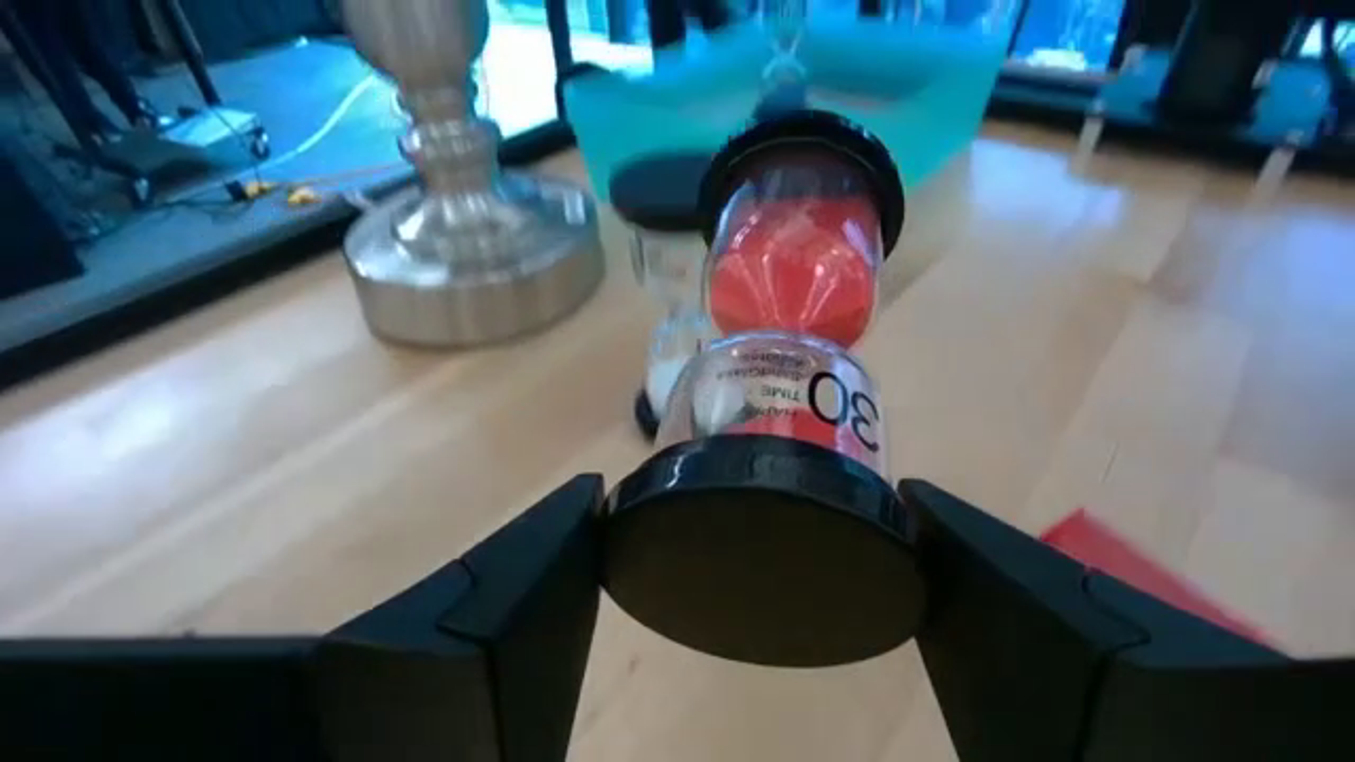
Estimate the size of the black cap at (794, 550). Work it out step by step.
True span ≈ 3.9 cm
Edge pixels: (604, 550), (913, 550)
Span in pixels = 913 - 604 = 309 px
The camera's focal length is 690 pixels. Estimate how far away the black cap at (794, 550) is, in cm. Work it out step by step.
Depth = focal length * true span / span in pixels = 690 * 3.9 / 309 = 8.7 cm
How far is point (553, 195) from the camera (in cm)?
35.7
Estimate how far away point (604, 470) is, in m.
0.256
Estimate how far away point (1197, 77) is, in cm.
43.3
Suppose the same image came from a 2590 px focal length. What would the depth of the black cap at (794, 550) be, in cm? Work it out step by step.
Depth = focal length * true span / span in pixels = 2590 * 3.9 / 309 = 32.7 cm
